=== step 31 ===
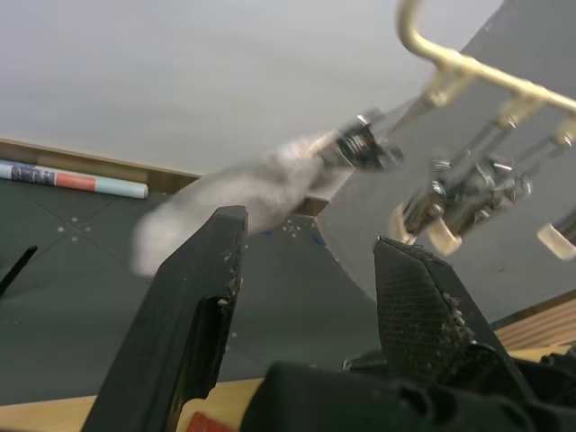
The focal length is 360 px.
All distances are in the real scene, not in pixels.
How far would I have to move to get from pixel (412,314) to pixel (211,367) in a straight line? 4 centimeters.
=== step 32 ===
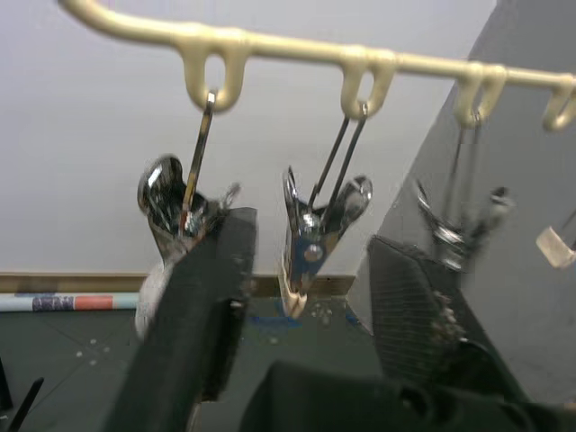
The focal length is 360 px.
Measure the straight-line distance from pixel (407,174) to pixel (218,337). 97 centimeters.
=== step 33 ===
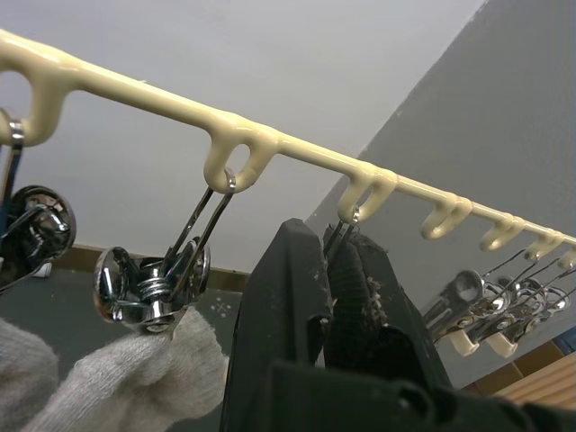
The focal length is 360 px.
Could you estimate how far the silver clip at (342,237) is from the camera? 9 centimeters.
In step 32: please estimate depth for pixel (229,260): 7 centimeters.
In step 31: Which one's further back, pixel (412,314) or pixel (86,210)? Pixel (86,210).
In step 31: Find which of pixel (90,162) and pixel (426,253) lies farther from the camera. Pixel (90,162).
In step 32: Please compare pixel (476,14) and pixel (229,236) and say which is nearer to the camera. Pixel (229,236).
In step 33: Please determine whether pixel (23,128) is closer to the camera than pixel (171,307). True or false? True.
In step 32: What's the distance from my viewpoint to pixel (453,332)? 6 centimeters.
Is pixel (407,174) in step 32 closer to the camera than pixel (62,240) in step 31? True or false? False.
